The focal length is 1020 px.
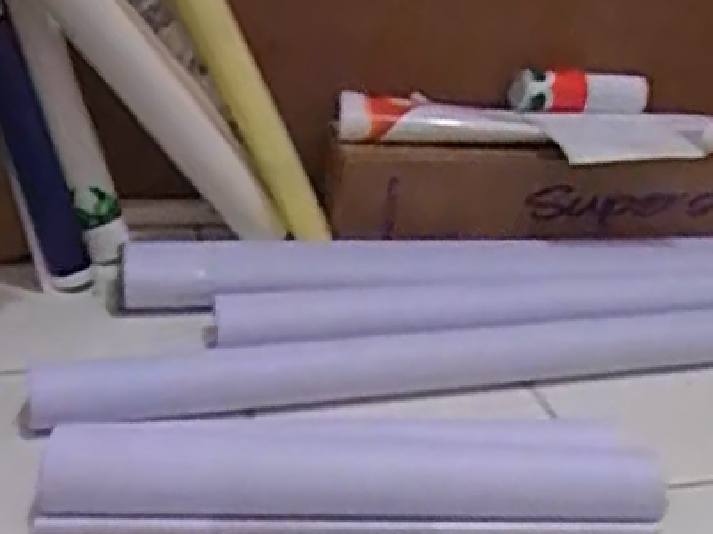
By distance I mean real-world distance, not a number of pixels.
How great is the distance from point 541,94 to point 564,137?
0.440 feet

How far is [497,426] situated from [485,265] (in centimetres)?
37.7

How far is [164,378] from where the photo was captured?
1.044 meters

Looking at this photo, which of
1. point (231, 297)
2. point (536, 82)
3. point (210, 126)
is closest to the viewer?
point (231, 297)

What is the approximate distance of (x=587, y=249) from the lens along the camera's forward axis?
1328 millimetres

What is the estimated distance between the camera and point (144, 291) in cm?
119.0

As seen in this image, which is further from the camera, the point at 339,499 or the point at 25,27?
the point at 25,27

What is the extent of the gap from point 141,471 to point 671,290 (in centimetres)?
68.7

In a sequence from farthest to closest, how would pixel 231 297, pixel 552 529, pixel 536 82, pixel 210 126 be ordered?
pixel 536 82 > pixel 210 126 > pixel 231 297 > pixel 552 529

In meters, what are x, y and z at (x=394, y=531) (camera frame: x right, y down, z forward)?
(0.032, 0.217, 0.847)

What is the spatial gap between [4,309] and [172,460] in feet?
1.415

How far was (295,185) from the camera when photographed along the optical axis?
1.333 metres

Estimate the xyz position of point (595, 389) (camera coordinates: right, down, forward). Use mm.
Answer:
(257, 132, 1100)

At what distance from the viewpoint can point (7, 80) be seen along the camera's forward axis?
3.837ft

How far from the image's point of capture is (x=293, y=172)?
133.6 cm

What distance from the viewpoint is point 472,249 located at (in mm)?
1309

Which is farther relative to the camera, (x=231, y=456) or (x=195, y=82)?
(x=195, y=82)

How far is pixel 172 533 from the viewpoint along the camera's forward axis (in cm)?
84.3

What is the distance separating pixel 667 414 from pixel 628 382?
5.5 centimetres

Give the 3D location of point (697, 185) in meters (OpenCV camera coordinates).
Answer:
(0.536, -0.128, 1.588)

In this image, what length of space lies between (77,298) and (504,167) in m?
0.582

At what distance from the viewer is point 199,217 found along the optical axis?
139.5cm

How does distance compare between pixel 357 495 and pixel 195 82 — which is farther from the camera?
pixel 195 82
